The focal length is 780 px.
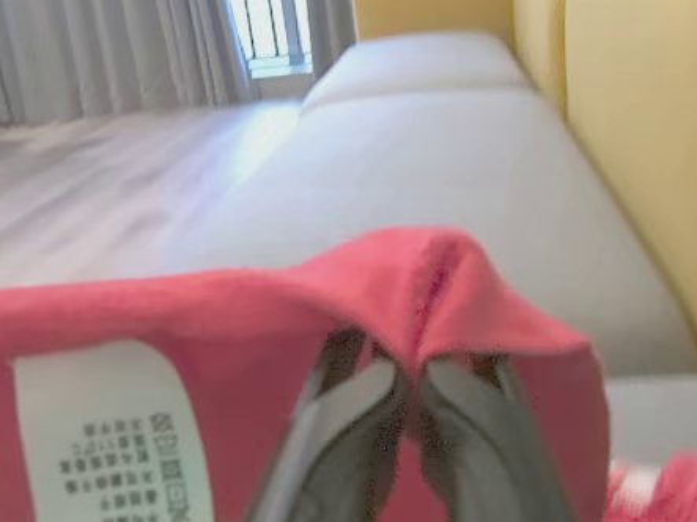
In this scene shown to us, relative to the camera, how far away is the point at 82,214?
235.2 cm

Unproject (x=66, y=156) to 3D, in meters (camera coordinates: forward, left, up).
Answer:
(3.159, 1.122, 0.422)

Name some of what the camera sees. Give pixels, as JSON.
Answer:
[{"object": "label", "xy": [110, 472]}, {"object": "red hem", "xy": [276, 307]}]

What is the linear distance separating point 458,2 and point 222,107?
1.542 metres

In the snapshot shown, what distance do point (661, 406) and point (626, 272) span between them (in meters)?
0.251

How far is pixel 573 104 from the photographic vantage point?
146.3cm

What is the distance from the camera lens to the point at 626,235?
80.9 cm

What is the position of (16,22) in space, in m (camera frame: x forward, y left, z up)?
(3.831, 1.622, 1.170)

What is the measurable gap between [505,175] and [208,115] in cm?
279.9

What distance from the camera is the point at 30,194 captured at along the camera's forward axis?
8.668 ft

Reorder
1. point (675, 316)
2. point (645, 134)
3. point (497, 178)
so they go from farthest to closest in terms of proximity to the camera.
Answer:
1. point (497, 178)
2. point (645, 134)
3. point (675, 316)

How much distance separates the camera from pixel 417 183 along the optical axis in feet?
3.258

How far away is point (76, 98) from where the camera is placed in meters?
3.953

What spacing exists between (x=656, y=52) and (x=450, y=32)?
198.3 cm

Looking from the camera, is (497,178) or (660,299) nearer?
(660,299)

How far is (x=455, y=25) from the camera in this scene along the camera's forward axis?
105.50 inches

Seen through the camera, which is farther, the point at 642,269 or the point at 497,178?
the point at 497,178

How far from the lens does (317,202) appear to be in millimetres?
972
